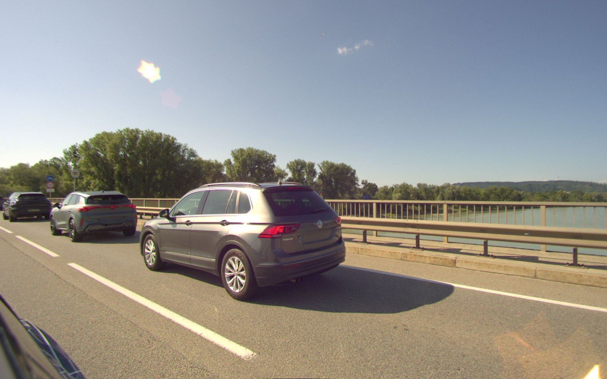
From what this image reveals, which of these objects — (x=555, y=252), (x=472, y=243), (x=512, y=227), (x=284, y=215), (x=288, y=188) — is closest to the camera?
(x=284, y=215)

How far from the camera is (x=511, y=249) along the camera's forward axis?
22.2ft

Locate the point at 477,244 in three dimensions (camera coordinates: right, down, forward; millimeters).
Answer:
(4117, 1252, 7275)

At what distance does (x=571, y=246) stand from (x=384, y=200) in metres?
4.14

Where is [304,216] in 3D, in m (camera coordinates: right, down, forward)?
(0.07, 0.34, 3.95)

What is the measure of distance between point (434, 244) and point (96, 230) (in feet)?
31.3

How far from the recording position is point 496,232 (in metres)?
5.78

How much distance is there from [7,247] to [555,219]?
554 inches

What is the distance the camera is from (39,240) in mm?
10724

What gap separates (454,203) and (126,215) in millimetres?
9586

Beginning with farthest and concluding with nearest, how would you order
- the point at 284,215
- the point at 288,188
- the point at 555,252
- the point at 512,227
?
the point at 555,252 → the point at 512,227 → the point at 288,188 → the point at 284,215

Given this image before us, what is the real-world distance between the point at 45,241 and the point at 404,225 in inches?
444

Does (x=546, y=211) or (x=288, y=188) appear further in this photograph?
(x=546, y=211)

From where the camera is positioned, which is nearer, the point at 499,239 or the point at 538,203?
the point at 499,239

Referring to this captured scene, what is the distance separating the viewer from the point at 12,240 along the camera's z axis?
10.8 metres

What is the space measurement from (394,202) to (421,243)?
53.0 inches

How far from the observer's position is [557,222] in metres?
6.31

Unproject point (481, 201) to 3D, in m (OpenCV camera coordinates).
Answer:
(4.13, 0.28, 7.15)

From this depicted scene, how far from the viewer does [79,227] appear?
944 centimetres

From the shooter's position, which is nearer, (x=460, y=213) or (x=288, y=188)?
(x=288, y=188)

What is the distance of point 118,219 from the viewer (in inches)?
392

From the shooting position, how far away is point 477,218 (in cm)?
731

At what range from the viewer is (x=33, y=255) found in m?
7.84
